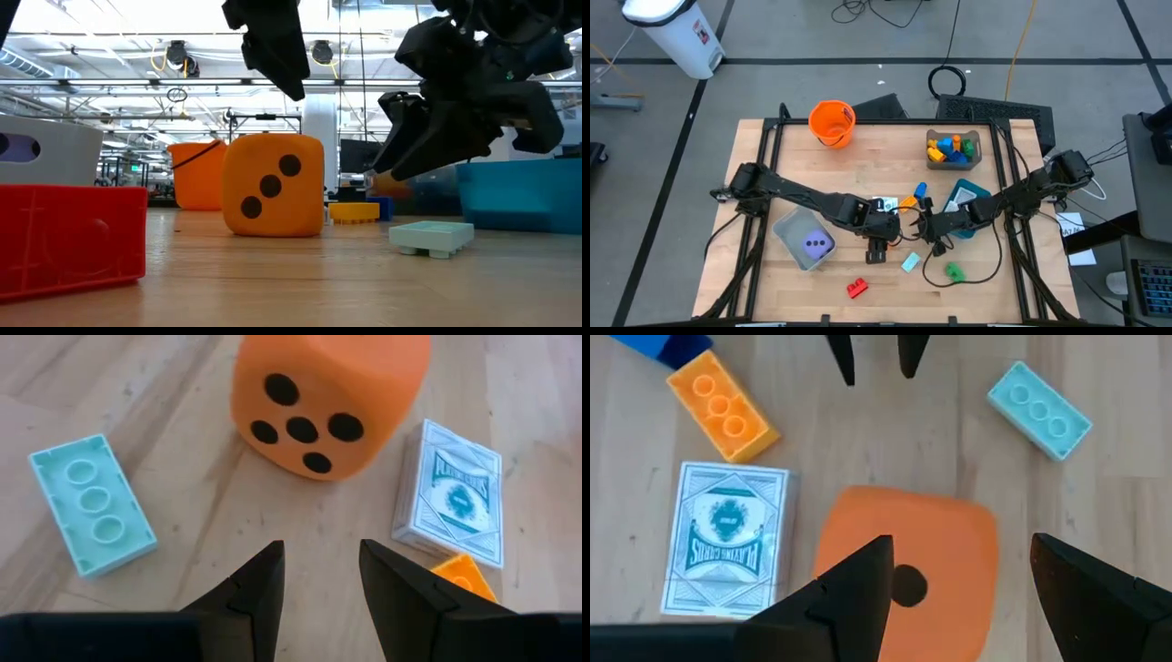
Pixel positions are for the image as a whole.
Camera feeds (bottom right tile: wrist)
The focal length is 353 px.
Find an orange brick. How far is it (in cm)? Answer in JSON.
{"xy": [723, 404], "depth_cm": 21.6}
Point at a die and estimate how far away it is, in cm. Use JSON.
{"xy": [908, 573], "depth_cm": 14.7}
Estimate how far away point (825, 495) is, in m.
0.230
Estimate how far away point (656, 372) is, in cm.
23.4
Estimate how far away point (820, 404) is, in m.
0.235
